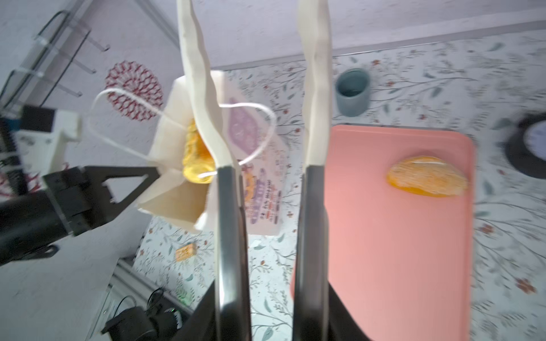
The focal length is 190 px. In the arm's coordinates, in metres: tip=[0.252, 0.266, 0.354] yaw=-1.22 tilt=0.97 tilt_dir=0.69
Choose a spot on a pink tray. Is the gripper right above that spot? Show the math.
Pink tray: at (384, 236)
Going straight down, the gripper lands at: (345, 261)
Error right in the image ≈ 0.076 m
Error up in the image ≈ 0.041 m
Image right, in the arm's axes = (cos(yaw), sin(yaw)) = (cos(-1.22), sin(-1.22)) = (0.344, -0.939)
Image up, in the arm's axes = (-sin(yaw), cos(yaw)) = (0.939, 0.344)
Move = error right × image right + error up × image up = 0.076 × (0.344, -0.939) + 0.041 × (0.939, 0.344) = (0.065, -0.057) m
Target = tip + move = (0.252, 0.266) + (0.065, -0.057) = (0.317, 0.209) m
Length of the move = √(0.065² + (-0.057)²) = 0.086 m
Lined up (within 0.02 m)? 0.086 ≥ 0.02, so no
